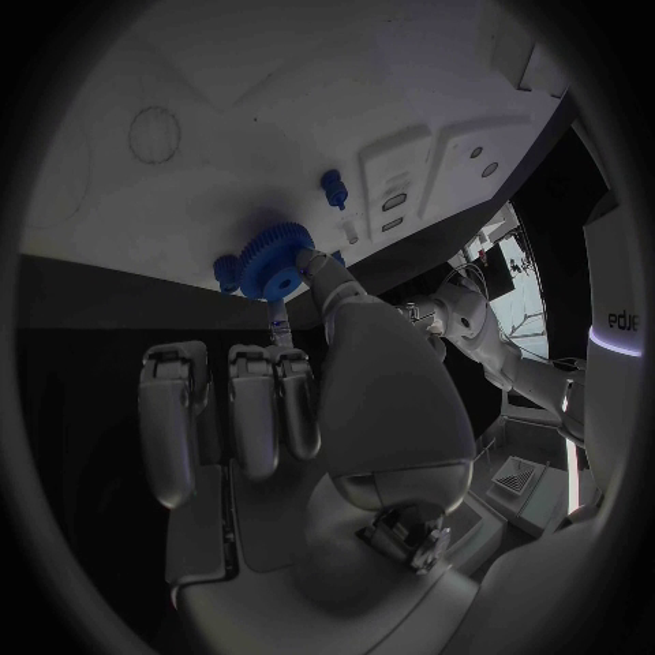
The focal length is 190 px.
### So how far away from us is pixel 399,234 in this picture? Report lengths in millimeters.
220mm

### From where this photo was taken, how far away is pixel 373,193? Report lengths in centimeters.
12.6cm

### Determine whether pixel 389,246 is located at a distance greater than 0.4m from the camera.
No

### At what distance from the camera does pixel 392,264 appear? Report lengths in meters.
0.360m

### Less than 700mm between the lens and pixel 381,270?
Yes

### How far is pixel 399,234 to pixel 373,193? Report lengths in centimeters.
11.4cm

